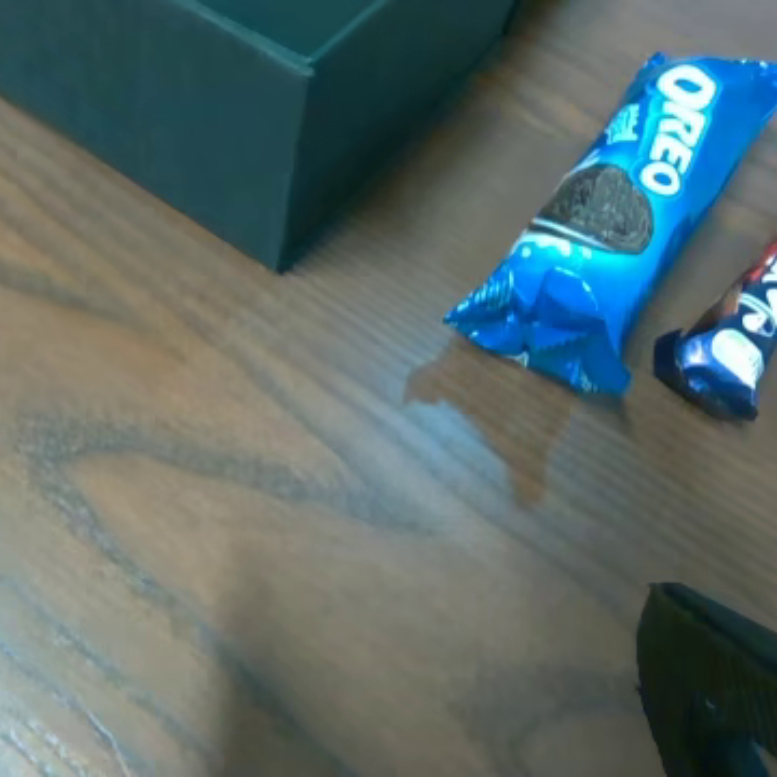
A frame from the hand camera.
Question: What is the full left/right, up/down, forward/back move of the jaws toward the blue Oreo pack at column 549, row 311?
Answer: Right: 7.6cm, up: 0.6cm and forward: 12.4cm.

